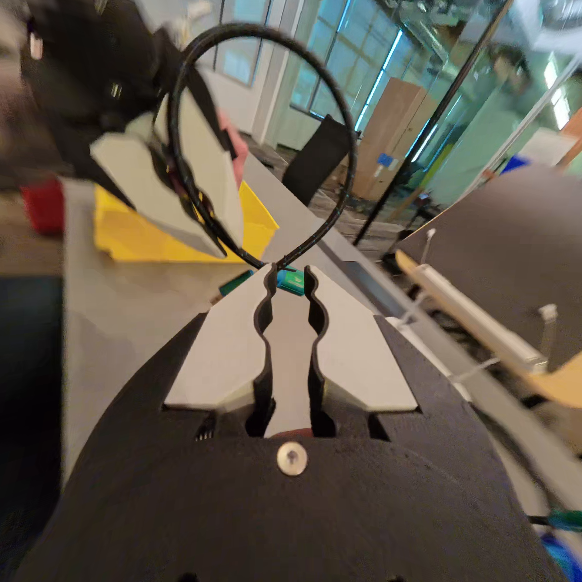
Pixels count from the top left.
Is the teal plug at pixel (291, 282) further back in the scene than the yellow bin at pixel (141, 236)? No.
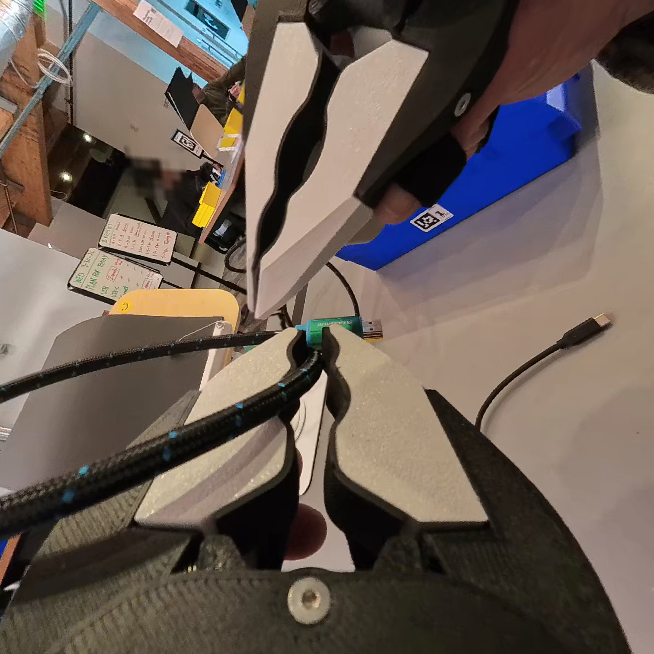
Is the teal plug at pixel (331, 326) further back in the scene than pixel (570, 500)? No.
